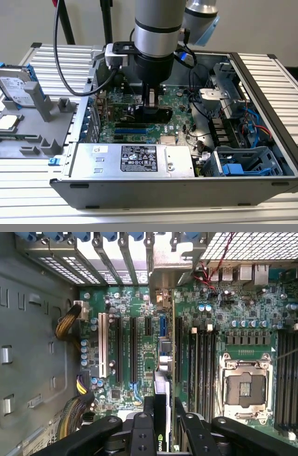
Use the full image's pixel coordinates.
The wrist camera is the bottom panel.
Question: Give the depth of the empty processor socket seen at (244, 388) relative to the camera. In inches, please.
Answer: 10.0

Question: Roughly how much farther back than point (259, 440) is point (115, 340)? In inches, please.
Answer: 6.4

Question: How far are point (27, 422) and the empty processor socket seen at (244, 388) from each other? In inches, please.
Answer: 10.2

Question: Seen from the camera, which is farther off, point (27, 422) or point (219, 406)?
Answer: point (219, 406)

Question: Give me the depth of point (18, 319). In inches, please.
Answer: 5.9

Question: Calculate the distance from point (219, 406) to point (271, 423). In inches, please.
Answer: 3.1

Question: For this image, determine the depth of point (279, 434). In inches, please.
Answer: 10.2

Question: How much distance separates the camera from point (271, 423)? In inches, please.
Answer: 10.2

